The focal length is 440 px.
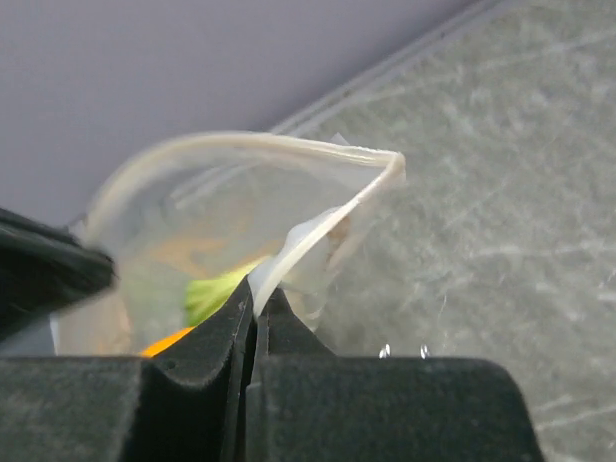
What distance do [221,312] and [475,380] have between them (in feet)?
0.262

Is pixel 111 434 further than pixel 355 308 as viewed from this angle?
No

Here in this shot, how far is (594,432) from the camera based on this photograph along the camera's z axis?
32.2cm

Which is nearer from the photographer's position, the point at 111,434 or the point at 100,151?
the point at 111,434

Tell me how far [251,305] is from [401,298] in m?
0.303

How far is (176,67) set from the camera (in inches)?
17.38

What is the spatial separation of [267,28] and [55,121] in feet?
0.788

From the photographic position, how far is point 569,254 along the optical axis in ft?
1.254

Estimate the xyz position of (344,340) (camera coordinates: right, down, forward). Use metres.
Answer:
(0.032, 0.097, 0.390)

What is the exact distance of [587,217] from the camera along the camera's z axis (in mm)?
394

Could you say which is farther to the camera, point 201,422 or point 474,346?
point 474,346

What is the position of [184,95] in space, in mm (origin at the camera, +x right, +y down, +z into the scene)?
(-137, -150, 469)

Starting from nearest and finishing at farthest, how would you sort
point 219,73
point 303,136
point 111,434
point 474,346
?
1. point 111,434
2. point 474,346
3. point 219,73
4. point 303,136

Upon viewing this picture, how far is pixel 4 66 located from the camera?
1.173ft

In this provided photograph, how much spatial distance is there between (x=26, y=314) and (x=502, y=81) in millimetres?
497

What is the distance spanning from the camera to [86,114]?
42.8 cm

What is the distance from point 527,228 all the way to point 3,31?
1.579ft

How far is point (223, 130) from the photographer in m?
0.532

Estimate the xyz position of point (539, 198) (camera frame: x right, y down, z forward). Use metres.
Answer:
(0.211, -0.030, 0.411)

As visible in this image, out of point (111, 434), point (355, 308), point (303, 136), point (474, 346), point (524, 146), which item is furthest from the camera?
point (303, 136)

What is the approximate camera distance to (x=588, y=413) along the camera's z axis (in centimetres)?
32.8

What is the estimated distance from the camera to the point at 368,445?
0.097 ft

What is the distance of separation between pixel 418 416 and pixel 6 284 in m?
0.138
